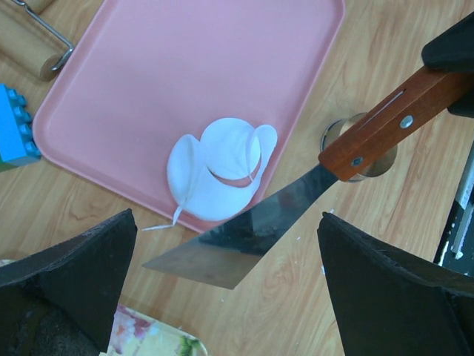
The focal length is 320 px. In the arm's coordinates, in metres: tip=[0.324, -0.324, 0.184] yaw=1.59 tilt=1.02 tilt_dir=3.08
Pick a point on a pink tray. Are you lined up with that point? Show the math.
Pink tray: pixel (181, 63)
Where the gripper would land if it went straight down: (202, 219)
Gap right in the image ~ -0.026 m
Gap up in the image ~ 0.157 m
Image right, in the arm's axes = (cos(yaw), sin(yaw)) = (cos(1.59), sin(1.59)) = (-0.019, 1.000)
Image up, in the arm's axes = (-sin(yaw), cos(yaw)) = (-1.000, -0.019)
Move = gap right * image right + gap up * image up = -0.026 * (-0.019, 1.000) + 0.157 * (-1.000, -0.019) = (-0.157, -0.029) m
Goal = tip + move = (0.324, -0.324) + (-0.157, -0.029) = (0.167, -0.353) m
Distance to move = sqrt((-0.157)**2 + (-0.029)**2) = 0.160 m
Lined up (within 0.02 m)? 0.160 >= 0.02, so no
